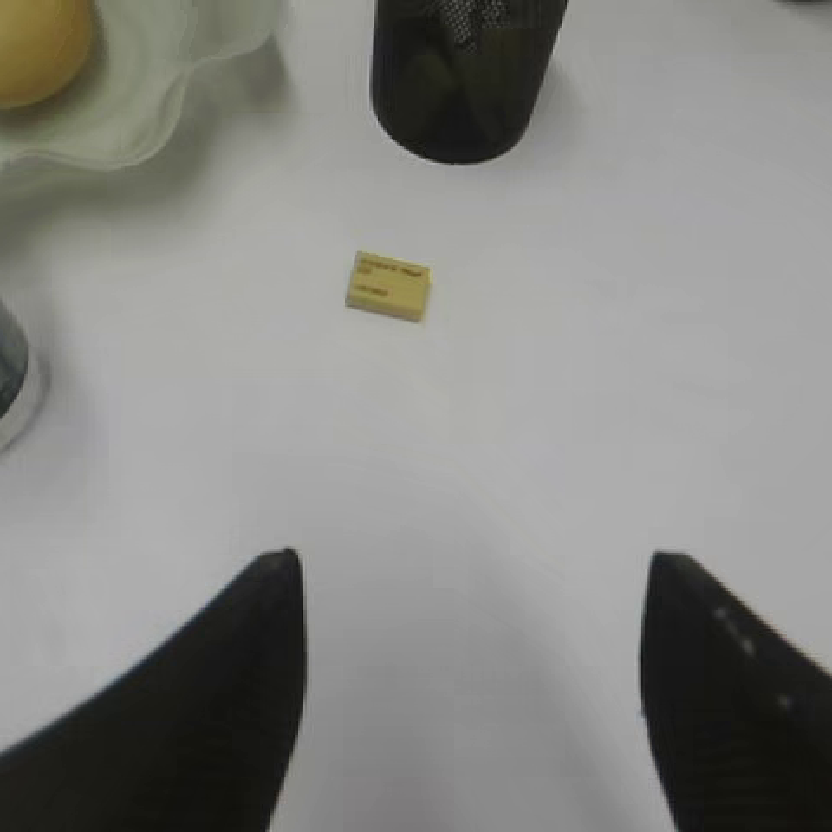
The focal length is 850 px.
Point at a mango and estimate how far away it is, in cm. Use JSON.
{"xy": [9, 42], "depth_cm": 32.6}
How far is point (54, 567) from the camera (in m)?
0.29
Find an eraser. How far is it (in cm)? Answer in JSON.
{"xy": [389, 286], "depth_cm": 34.3}
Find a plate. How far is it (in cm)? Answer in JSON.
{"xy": [134, 122], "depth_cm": 33.8}
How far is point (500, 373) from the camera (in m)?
0.35
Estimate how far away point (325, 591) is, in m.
0.30
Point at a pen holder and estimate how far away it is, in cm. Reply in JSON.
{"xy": [463, 71], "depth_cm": 33.9}
